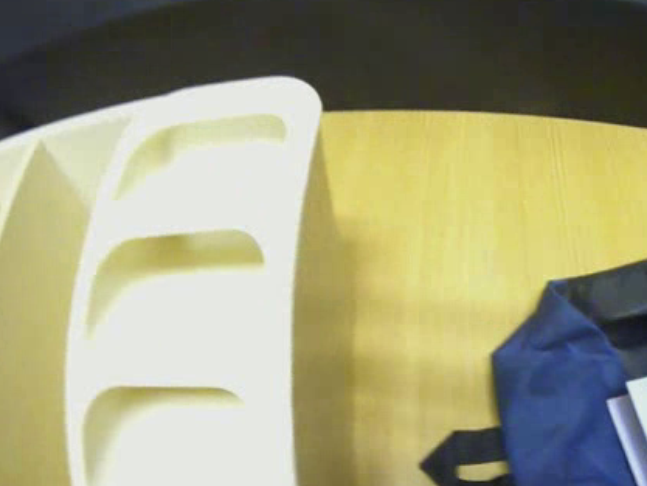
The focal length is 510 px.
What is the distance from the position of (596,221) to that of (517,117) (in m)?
0.172

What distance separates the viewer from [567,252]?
1.187 ft

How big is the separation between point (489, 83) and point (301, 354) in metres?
0.411

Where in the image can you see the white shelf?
(109,322)

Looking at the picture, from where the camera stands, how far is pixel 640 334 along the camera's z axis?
269 millimetres

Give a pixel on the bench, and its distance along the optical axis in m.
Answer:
(446, 244), 0.383 m

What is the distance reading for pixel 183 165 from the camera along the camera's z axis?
25.2 cm

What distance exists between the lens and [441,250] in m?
0.379

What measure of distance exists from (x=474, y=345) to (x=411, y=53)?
336 millimetres

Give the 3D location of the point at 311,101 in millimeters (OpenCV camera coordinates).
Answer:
(-11, -74, 228)

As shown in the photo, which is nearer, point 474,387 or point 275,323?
point 275,323

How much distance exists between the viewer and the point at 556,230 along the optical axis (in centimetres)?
37.8

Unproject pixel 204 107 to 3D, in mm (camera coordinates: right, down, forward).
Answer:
(-69, -79, 247)

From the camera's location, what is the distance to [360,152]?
0.467 meters

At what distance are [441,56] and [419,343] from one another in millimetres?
327

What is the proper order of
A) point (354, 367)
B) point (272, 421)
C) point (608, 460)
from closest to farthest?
point (272, 421), point (608, 460), point (354, 367)

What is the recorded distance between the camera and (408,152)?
0.461 meters

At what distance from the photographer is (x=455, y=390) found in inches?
11.82

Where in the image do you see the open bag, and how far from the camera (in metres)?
[568, 463], 0.238 metres
